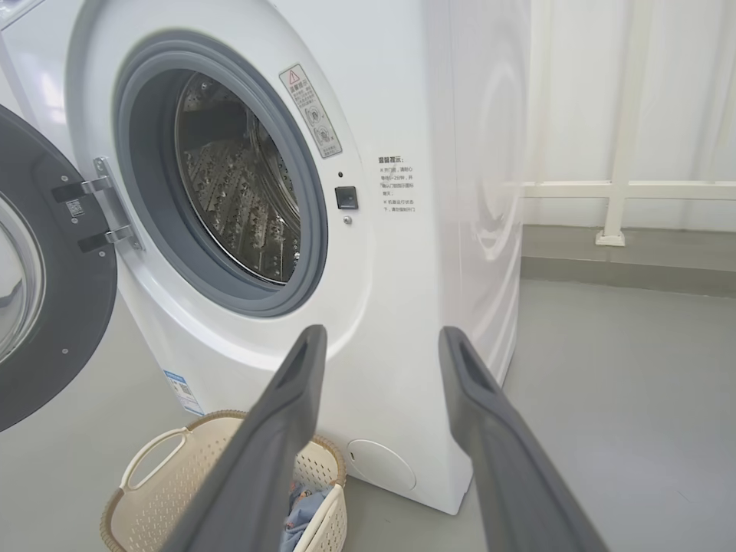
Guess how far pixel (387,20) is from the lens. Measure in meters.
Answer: 0.267 meters
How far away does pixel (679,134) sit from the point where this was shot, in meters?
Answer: 0.934 meters
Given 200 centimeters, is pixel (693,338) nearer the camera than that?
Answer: yes
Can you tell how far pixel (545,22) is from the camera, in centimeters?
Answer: 99.4 centimeters
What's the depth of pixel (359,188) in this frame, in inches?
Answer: 14.0 inches
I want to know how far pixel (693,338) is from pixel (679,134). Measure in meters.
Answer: 0.522 meters
